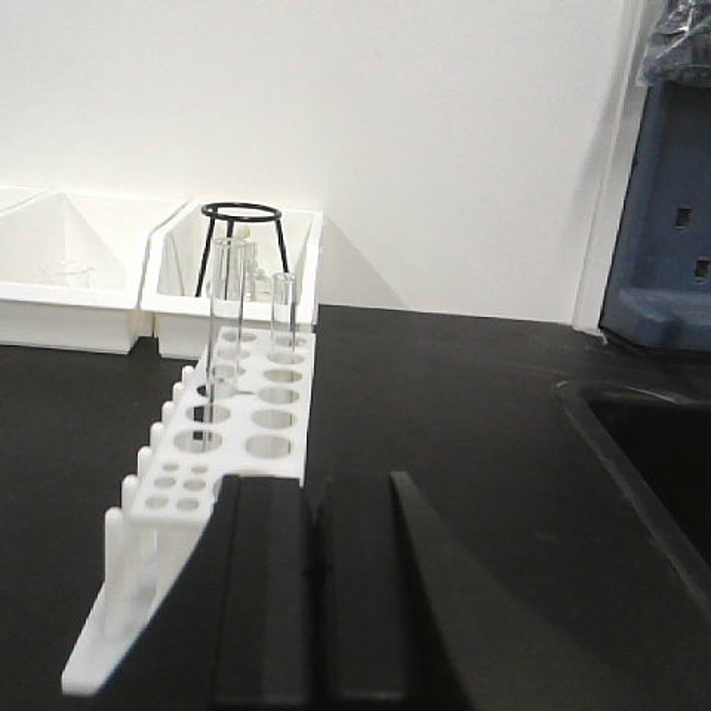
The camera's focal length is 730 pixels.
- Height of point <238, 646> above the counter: 210 millimeters
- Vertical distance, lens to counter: 265 millimeters
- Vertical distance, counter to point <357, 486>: 209 millimeters
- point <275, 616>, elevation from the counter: 210 millimeters
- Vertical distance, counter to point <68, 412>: 0 millimeters
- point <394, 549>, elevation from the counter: 208 millimeters
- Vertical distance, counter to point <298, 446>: 97 millimeters
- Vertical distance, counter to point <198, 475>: 94 millimeters
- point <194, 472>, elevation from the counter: 95 millimeters
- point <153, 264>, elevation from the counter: 87 millimeters
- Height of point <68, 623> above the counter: 0 millimeters
